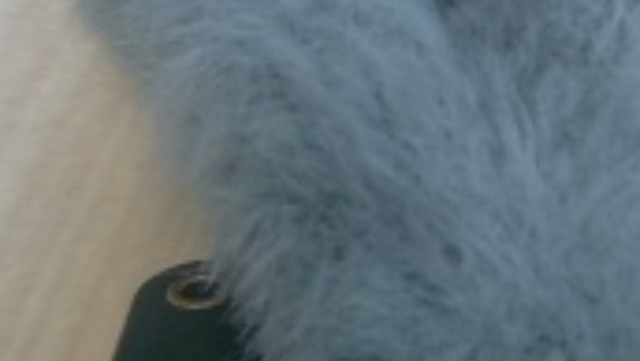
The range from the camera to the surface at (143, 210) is 127mm.
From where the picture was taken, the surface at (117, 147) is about 128mm away.
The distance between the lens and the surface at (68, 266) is 122mm.
